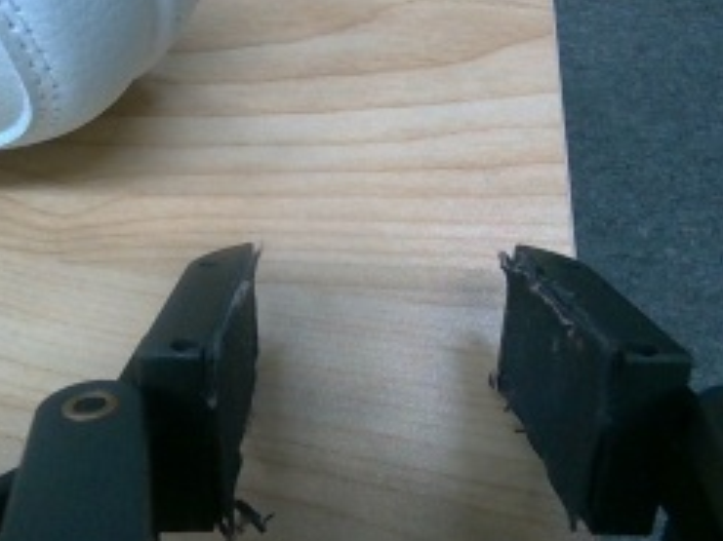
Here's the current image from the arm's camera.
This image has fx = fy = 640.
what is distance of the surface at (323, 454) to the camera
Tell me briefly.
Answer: About 10.6 cm from the camera.
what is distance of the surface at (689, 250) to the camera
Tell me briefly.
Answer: About 85.3 cm from the camera.
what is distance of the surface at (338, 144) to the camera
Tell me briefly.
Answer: About 13.7 cm from the camera.
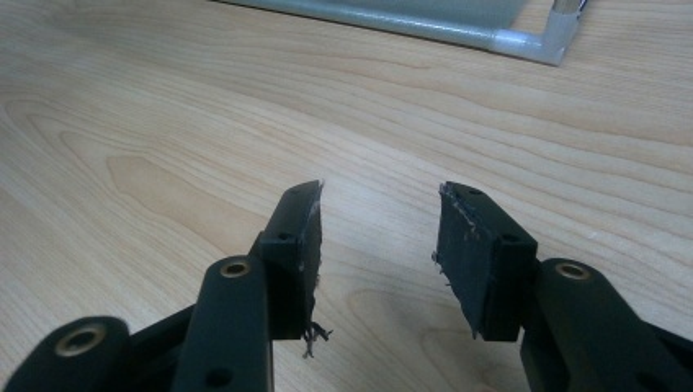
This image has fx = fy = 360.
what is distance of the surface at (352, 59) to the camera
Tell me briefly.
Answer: About 21.2 cm from the camera.
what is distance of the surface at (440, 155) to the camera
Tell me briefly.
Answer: About 16.1 cm from the camera.
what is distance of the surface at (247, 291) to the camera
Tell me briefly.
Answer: About 6.6 cm from the camera.
